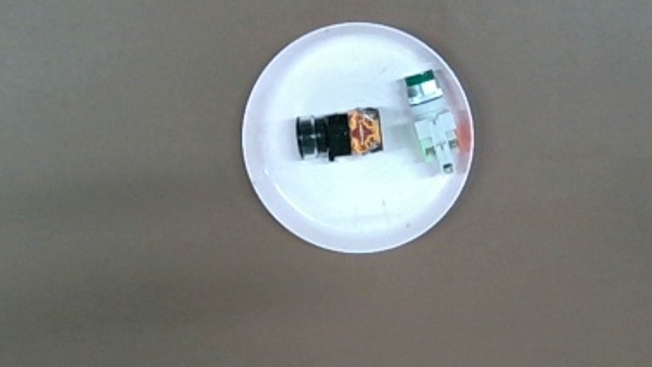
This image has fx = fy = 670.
**Question:** Would lifting the switch straight up in the picture leave it on the right side of the image? Format: JSON
**Answer:** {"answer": "yes"}

**Question:** Sharing only one half of the picture, right or left, which half would mostly show the switch? Format: JSON
**Answer:** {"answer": "right"}

